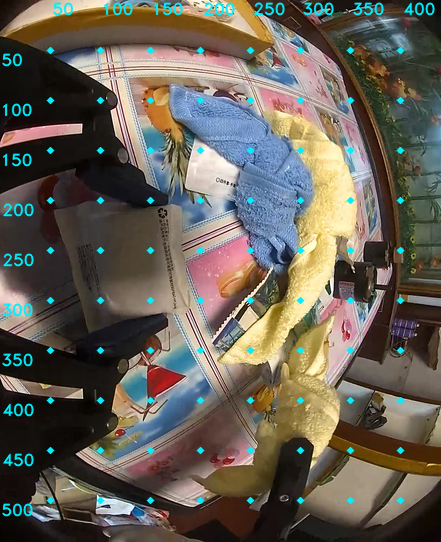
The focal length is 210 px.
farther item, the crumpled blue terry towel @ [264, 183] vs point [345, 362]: Point [345, 362]
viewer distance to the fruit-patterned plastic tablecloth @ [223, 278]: 15.9 cm
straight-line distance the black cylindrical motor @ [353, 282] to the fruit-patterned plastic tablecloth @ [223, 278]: 19.8 cm
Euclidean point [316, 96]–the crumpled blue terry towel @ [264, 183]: 31.8 cm
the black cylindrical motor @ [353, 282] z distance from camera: 24.1 cm
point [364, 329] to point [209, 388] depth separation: 19.9 cm
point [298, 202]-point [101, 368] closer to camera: Point [101, 368]
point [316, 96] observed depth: 26.0 cm
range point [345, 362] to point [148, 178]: 42.4 cm
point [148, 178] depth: 12.2 cm
